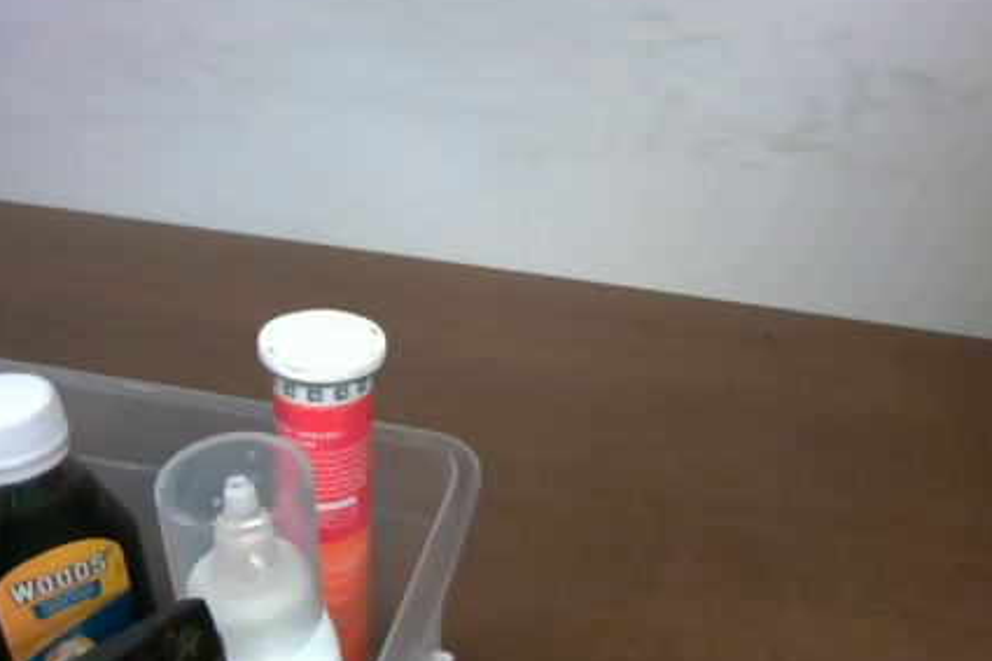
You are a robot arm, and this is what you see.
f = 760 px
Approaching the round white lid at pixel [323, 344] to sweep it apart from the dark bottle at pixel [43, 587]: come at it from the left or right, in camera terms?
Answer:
Left
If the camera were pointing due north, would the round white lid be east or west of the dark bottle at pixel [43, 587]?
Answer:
East
